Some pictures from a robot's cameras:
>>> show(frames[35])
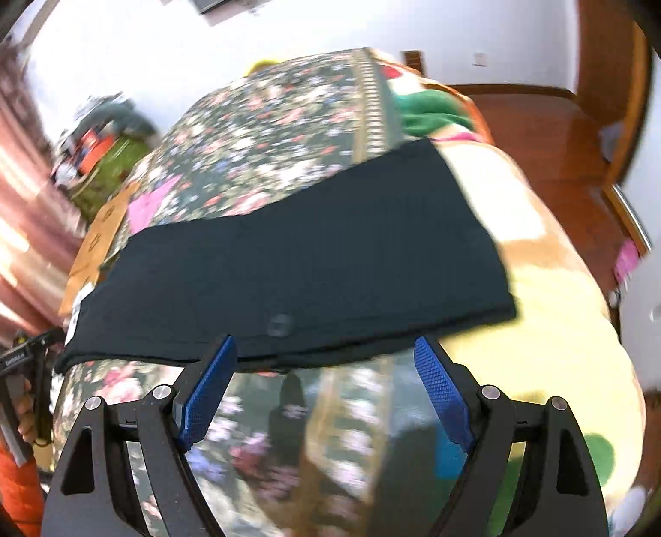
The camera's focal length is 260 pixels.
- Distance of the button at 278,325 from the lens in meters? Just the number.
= 0.160
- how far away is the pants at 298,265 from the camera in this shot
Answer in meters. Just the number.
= 0.186
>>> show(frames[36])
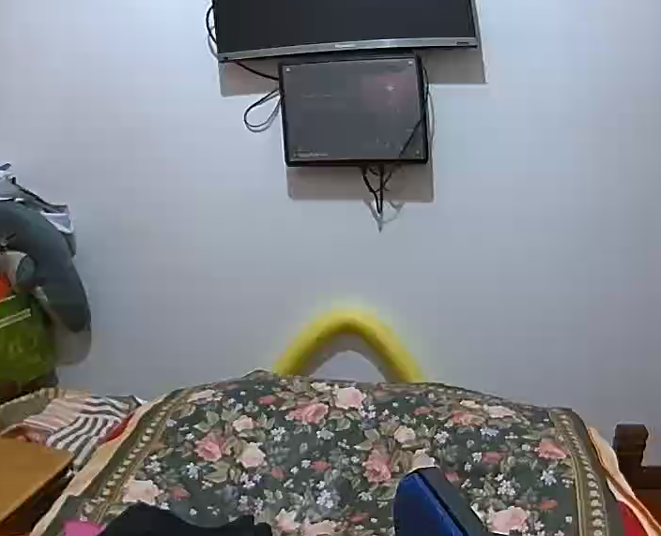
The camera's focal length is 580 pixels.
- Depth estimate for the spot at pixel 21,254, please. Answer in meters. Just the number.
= 1.623
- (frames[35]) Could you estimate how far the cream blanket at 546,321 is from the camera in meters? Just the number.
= 0.120
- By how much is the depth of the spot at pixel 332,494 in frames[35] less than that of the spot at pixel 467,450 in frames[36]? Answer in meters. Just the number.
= 0.710
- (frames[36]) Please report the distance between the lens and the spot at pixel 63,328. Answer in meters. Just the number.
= 1.865
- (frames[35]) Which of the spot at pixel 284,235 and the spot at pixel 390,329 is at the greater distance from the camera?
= spot at pixel 284,235
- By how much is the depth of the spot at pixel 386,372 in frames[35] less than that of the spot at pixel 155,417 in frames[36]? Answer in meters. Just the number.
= 0.811
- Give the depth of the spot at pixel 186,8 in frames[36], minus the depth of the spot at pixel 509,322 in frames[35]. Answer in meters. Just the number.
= 1.505
